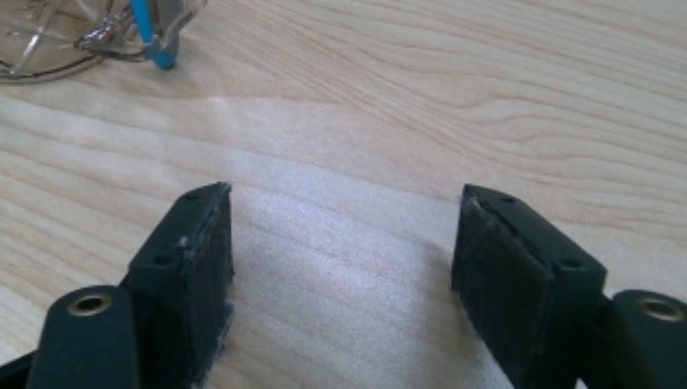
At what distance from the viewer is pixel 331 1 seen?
0.158m

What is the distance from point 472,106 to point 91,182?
0.105 m

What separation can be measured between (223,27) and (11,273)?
0.308 ft

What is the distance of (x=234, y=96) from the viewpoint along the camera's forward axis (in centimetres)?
13.4

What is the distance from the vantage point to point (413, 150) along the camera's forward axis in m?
0.128

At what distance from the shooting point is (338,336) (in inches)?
3.96

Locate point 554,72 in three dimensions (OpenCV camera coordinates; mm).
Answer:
(63, -37, 147)

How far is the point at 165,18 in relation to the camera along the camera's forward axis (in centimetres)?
11.4

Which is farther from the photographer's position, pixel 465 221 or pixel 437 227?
pixel 437 227

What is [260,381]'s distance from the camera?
0.094 meters

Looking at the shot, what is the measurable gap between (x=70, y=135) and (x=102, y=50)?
1.00 inches

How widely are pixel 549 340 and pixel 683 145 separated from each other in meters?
0.097

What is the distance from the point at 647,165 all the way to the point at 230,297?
0.373 ft

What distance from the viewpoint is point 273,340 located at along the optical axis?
0.099m

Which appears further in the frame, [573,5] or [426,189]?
[573,5]

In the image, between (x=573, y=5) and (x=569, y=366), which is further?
(x=573, y=5)

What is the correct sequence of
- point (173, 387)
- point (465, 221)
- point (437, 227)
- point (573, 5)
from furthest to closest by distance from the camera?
point (573, 5) → point (437, 227) → point (465, 221) → point (173, 387)

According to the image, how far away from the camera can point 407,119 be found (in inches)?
5.25

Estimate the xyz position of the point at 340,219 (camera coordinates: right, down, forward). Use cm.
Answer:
(-0.1, 0.6, 11.6)

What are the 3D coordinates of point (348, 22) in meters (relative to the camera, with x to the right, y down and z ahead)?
(0.001, -0.055, 0.153)

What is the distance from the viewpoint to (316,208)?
0.382 ft

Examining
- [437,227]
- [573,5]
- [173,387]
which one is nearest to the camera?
[173,387]

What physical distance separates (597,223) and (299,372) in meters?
0.081
